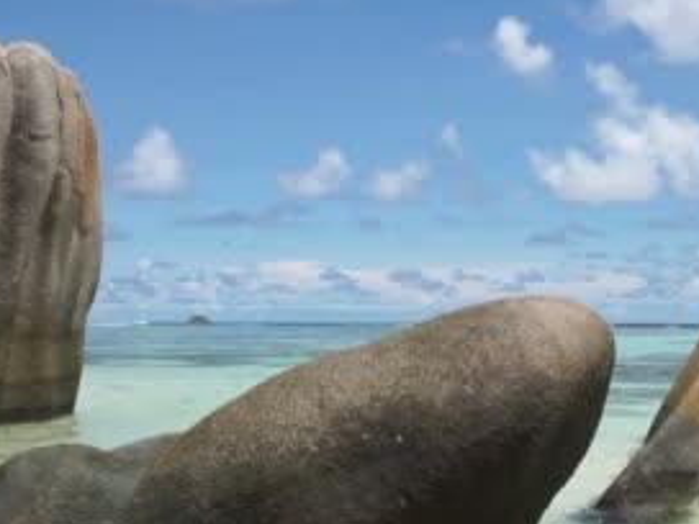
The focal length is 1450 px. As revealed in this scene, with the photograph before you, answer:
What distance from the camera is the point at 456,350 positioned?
430cm

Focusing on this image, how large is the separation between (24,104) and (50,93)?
246mm

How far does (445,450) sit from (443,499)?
0.16m

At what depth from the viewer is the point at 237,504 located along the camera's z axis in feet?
14.1

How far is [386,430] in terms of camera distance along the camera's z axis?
166 inches

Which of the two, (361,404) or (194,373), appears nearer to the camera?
(361,404)

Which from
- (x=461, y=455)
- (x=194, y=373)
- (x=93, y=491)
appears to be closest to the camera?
(x=461, y=455)

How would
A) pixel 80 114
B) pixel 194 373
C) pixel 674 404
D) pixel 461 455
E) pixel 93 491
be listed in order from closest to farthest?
pixel 461 455
pixel 93 491
pixel 674 404
pixel 80 114
pixel 194 373

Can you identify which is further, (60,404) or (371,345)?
(60,404)

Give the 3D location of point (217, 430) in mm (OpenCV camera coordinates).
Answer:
(-401, 515, 4478)

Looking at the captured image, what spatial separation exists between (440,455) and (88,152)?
36.2 ft

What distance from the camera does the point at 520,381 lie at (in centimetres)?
426

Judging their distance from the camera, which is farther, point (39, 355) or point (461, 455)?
point (39, 355)

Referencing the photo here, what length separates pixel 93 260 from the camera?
1533 centimetres

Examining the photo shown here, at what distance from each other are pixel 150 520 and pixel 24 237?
30.5 feet

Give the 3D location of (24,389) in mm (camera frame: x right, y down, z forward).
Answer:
(-3081, 1222, 14208)

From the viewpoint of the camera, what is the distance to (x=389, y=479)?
423 cm

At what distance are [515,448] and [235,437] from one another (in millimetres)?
843

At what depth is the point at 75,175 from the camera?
14269 millimetres

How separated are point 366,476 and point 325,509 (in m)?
0.15

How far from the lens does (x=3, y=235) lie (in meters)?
13.3

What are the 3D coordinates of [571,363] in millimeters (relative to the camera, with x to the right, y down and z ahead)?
(677, 309, 4381)

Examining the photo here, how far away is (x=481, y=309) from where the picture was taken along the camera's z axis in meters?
4.46
